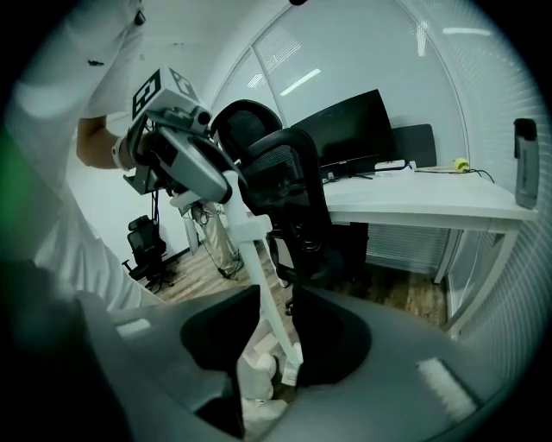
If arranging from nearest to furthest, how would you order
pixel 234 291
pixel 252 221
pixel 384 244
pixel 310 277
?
pixel 234 291 → pixel 252 221 → pixel 310 277 → pixel 384 244

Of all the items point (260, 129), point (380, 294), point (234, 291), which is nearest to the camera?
point (234, 291)

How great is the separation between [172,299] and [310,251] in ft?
5.90

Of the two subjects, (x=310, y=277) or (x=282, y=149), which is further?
(x=310, y=277)

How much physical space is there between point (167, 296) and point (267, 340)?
60.40 inches

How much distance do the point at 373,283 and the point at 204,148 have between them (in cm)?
122.7

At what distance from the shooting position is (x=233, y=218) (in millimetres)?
127

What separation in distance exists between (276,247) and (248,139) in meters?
0.49

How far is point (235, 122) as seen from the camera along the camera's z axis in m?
0.35

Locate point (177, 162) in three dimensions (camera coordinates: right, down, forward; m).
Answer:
(-0.088, -0.053, 0.096)

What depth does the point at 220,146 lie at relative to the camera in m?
0.40

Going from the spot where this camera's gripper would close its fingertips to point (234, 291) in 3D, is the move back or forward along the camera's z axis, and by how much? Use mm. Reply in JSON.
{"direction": "back", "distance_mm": 23}

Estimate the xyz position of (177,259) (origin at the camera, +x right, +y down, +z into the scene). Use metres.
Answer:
(-2.123, 0.833, 2.406)

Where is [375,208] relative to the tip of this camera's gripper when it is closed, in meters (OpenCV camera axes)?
(0.285, -0.088, 0.202)

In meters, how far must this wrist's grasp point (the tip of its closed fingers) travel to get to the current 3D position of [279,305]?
1.05

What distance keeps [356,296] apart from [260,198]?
0.95m

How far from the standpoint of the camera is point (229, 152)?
0.40 m

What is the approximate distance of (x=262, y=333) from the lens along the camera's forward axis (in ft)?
2.47

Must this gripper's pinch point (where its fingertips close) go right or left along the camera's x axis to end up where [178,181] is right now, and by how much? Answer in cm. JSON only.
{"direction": "left", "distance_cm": 8.3}

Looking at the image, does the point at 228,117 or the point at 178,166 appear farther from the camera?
the point at 228,117

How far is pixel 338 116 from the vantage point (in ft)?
1.95

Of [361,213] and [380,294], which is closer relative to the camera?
[361,213]

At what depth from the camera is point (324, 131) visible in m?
0.69

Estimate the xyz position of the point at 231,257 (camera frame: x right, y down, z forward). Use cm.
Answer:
(-52.2, 44.2, 150.8)

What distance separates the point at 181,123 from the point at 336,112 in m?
0.85

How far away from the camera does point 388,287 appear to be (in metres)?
0.72

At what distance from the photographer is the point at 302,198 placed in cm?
44.8
